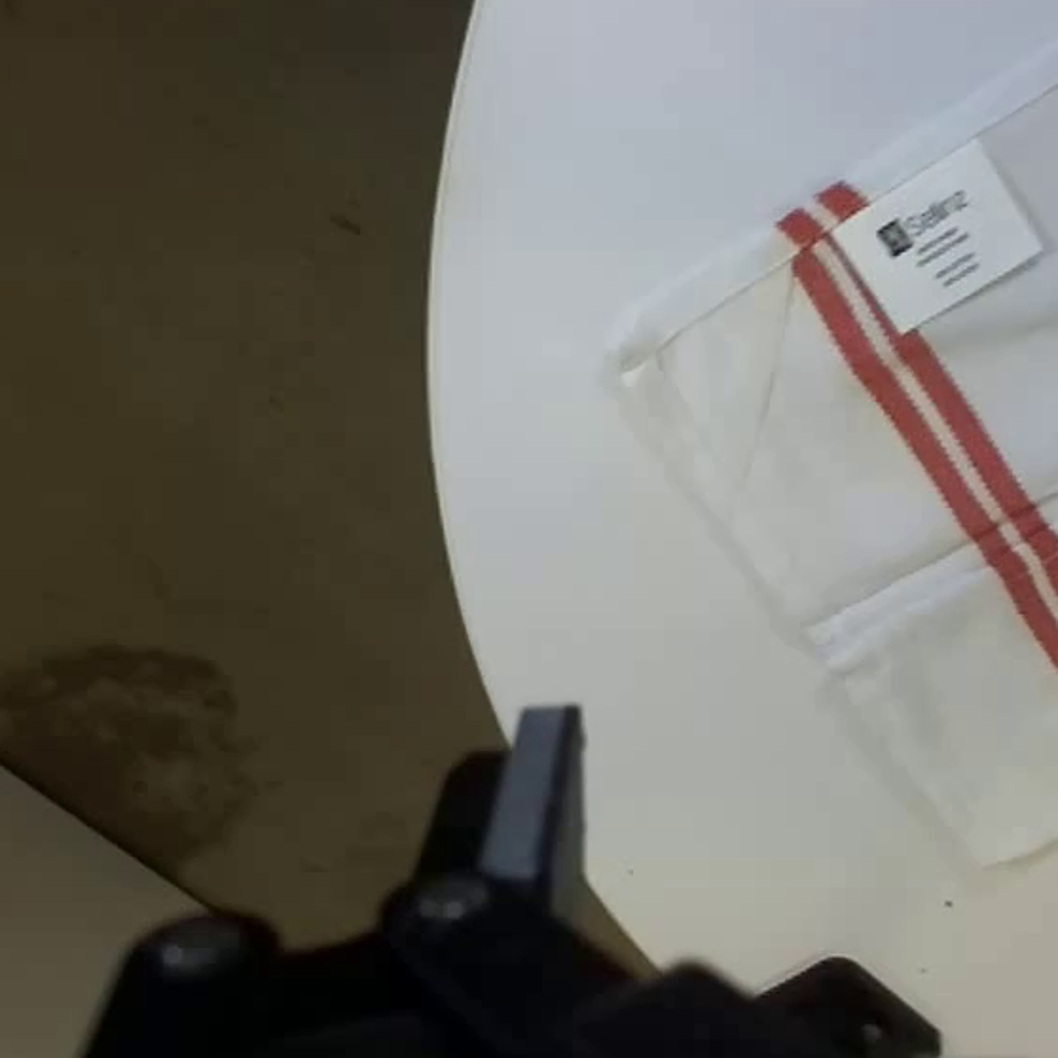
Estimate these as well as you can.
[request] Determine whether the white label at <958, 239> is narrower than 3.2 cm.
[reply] No.
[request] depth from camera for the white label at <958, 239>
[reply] Approximately 42.9 cm.
